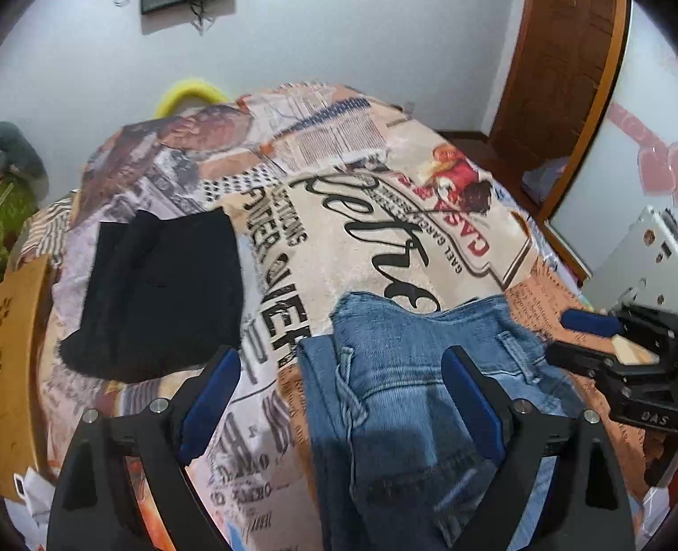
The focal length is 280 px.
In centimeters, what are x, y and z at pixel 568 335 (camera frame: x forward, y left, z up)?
(25.1, -29.2, -7.6)

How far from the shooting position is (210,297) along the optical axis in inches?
11.28

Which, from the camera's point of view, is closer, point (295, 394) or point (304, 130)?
point (295, 394)

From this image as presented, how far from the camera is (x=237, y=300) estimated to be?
0.948 feet

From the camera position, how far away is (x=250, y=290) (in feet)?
1.00

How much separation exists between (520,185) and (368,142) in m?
1.58

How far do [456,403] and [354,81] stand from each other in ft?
5.14

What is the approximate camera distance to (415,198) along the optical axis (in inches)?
13.09

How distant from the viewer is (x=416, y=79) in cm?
131.7

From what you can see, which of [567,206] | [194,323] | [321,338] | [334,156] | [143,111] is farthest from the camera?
[567,206]

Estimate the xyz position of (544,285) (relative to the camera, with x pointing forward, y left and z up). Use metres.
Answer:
(0.302, -0.284, -0.013)

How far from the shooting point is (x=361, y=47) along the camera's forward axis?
3.449ft

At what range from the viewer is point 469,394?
0.08 m

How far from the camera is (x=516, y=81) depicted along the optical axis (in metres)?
1.30

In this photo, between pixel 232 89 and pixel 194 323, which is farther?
pixel 232 89

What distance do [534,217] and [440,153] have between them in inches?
49.49

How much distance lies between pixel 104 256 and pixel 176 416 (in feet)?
1.21

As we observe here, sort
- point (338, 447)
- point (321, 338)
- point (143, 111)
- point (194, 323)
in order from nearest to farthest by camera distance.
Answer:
point (338, 447)
point (321, 338)
point (194, 323)
point (143, 111)

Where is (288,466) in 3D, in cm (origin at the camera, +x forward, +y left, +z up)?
(17.4, 4.0, -14.9)

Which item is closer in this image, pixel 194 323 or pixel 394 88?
pixel 194 323

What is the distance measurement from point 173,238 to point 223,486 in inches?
12.94

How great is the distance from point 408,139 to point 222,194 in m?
0.34

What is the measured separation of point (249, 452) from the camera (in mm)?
199
